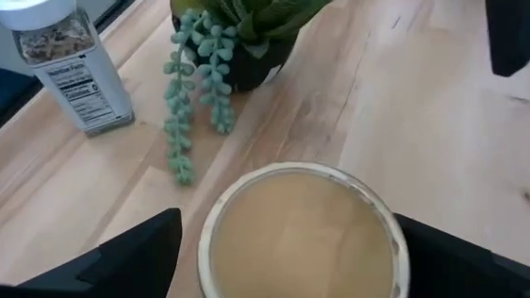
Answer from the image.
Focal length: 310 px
Seen from the wrist camera, the tan-lidded jar is offset from the fingertips by 3 mm right.
In this image, the depth of the tan-lidded jar is roughly 91 mm.
